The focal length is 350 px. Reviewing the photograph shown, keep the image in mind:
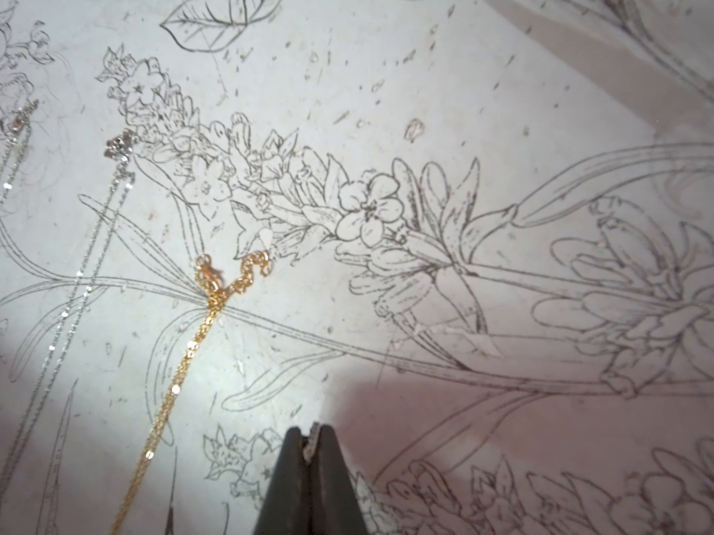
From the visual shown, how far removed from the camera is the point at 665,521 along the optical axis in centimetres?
9.8

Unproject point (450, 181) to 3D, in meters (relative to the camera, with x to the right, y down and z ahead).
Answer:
(0.027, -0.024, 0.109)

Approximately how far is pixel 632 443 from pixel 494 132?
0.082 meters

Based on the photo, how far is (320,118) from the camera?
0.384 ft

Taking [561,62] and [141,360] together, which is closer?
[561,62]

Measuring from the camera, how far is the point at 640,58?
102mm

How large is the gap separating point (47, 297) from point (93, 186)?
5.0 cm

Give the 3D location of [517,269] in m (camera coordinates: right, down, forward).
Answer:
(0.043, 0.000, 0.105)

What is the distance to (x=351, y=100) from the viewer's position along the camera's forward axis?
115 millimetres

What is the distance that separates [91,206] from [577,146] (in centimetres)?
17.4

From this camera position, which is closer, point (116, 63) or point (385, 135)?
point (385, 135)

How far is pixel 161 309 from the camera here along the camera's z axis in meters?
0.125

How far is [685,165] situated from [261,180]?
0.384ft

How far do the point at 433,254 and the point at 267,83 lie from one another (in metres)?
0.081

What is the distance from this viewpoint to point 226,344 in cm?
12.0

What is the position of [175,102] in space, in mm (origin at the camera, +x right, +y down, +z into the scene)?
(-73, -62, 128)

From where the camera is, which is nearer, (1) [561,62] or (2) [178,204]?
(1) [561,62]

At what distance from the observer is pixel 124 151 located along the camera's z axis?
13.1cm

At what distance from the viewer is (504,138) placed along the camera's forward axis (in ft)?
0.350

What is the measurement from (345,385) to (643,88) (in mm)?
111

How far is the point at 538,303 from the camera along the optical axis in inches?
4.09
